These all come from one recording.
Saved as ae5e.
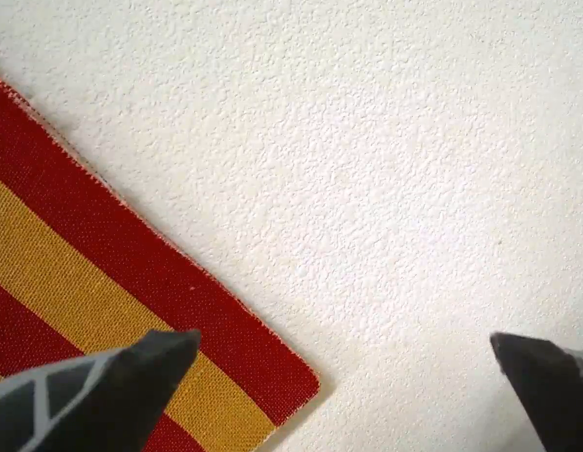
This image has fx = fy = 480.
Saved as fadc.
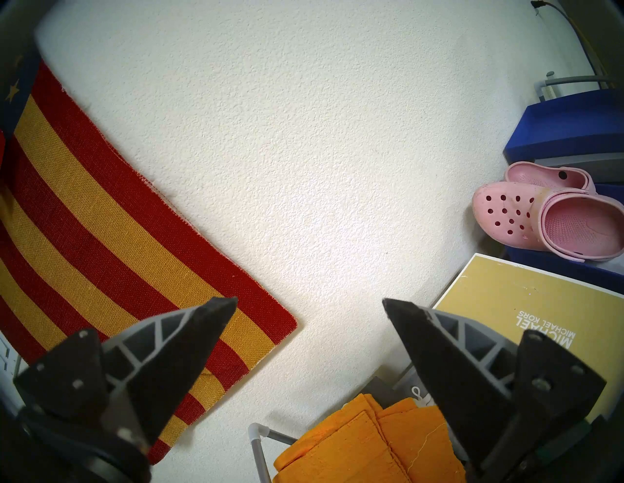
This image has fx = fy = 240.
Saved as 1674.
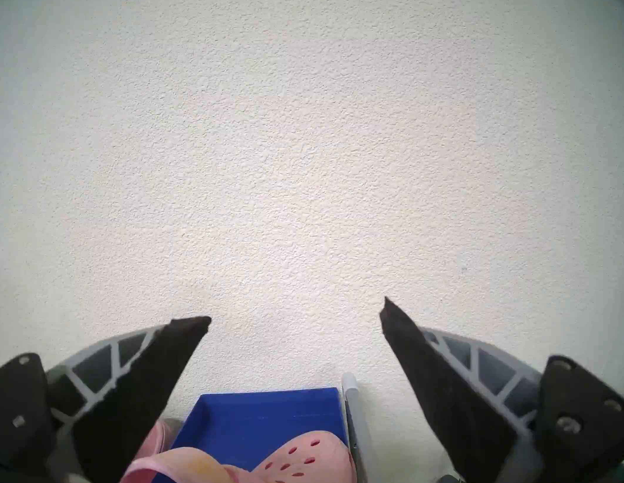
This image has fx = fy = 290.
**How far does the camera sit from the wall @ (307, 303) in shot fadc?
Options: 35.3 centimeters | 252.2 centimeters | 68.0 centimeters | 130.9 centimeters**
35.3 centimeters

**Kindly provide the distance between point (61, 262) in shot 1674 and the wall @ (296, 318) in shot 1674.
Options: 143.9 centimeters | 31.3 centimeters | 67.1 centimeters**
31.3 centimeters

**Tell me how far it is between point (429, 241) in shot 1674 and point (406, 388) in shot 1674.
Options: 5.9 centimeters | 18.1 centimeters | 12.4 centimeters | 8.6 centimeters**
18.1 centimeters

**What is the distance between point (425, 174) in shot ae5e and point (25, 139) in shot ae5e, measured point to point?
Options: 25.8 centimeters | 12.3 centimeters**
25.8 centimeters

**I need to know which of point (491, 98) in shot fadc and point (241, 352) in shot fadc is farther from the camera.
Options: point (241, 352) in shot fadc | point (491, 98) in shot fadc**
point (491, 98) in shot fadc

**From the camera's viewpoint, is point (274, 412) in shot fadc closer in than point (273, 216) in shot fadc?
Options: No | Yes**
No

